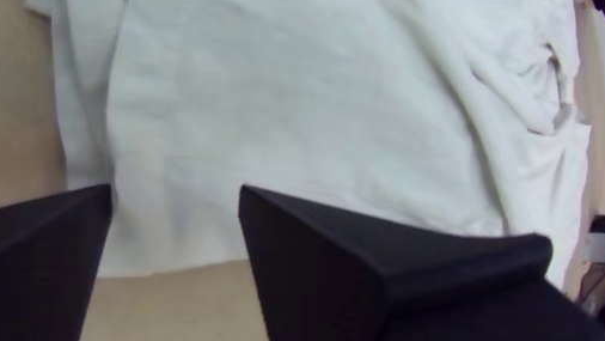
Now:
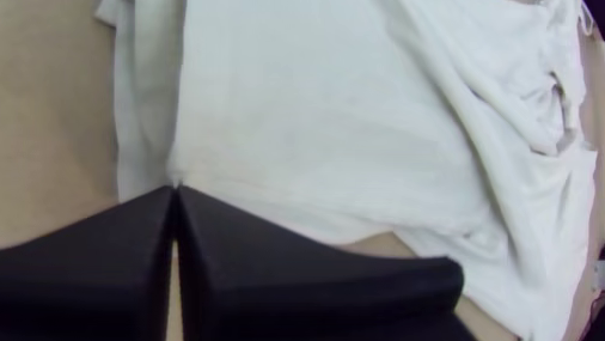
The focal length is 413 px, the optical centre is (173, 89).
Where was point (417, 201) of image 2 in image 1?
[408, 196]
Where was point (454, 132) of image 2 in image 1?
[449, 117]
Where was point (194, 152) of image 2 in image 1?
[149, 163]
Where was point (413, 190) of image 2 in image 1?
[403, 184]
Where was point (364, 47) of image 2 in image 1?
[349, 25]
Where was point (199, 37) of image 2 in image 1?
[152, 24]
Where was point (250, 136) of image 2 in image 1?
[216, 139]
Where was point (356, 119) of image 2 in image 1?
[341, 110]
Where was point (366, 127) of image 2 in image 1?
[352, 119]
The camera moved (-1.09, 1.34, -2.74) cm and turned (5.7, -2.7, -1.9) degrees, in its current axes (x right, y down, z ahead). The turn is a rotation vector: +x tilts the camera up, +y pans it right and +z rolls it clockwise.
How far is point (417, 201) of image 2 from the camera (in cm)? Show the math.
Match in image 1: (408, 196)
Lens distortion: too large to triangulate
Estimated depth ≈ 19.7 cm
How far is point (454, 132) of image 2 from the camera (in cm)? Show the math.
Match in image 1: (449, 117)
Lens distortion: too large to triangulate
Estimated depth ≈ 20.8 cm
